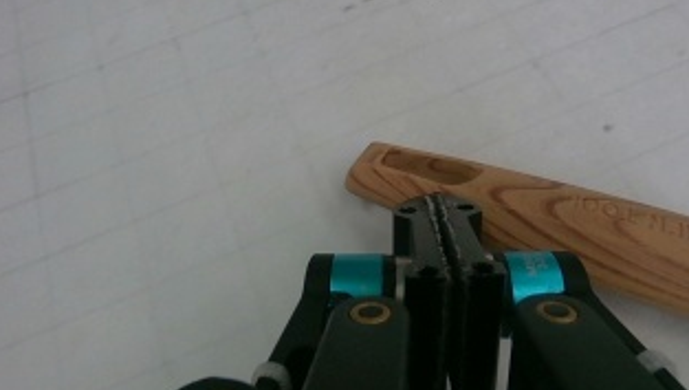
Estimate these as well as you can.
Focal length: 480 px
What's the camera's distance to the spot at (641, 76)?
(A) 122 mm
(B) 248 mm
(A) 122 mm
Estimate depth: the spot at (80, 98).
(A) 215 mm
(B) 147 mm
(B) 147 mm
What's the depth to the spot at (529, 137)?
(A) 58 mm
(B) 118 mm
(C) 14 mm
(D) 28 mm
(B) 118 mm
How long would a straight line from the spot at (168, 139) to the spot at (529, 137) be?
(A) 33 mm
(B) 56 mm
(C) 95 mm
(C) 95 mm
